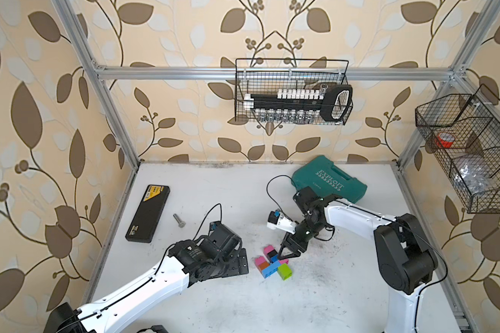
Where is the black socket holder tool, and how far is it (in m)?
(333, 103), 0.853 m
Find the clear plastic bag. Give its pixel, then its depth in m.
(470, 170), 0.731 m
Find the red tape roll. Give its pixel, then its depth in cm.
(445, 139), 81.6 cm
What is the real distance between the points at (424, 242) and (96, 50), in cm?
105.8
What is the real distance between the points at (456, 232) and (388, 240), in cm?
61.0
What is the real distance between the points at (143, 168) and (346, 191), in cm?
85.0
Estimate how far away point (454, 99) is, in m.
0.935
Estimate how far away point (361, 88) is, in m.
0.986
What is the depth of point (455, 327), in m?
0.814
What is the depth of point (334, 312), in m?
0.842
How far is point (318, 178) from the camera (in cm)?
111.3
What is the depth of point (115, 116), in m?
1.060
